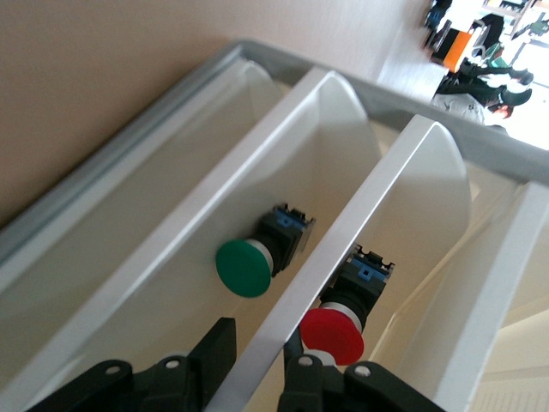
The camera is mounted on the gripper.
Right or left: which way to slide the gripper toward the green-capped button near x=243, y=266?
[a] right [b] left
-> [b]
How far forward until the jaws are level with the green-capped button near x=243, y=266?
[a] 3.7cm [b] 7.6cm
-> [a]
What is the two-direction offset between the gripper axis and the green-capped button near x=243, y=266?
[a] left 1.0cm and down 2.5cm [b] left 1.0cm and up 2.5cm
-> [b]
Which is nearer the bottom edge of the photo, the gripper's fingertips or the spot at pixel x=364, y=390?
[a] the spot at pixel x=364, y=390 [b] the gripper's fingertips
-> [a]
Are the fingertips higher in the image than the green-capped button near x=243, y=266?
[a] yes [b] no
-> [b]
